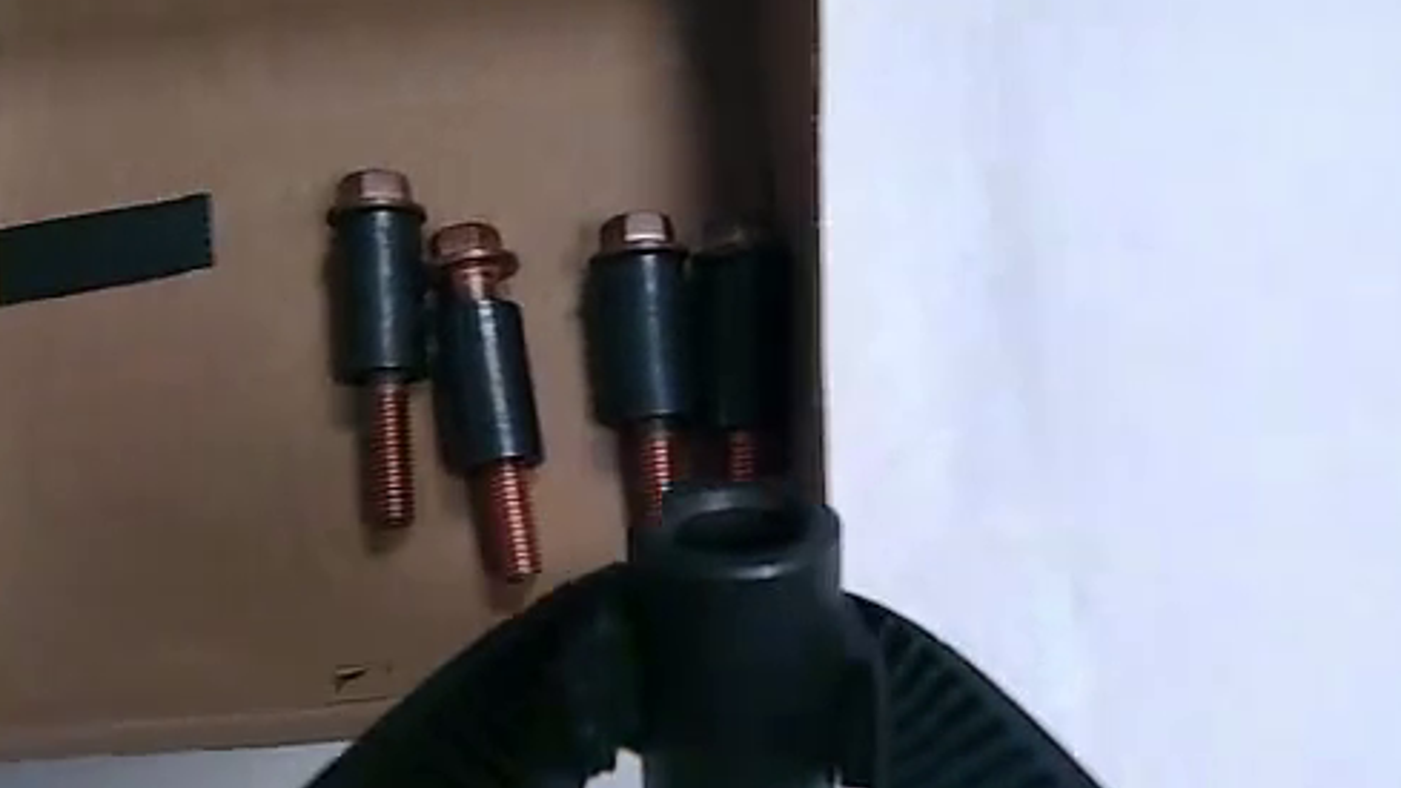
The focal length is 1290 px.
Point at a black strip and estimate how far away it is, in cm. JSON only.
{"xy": [104, 250], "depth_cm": 27.7}
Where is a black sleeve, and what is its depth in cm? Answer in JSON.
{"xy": [740, 752], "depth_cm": 12.6}
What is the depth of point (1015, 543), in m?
0.260
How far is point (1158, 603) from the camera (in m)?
0.257
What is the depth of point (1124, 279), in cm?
27.0
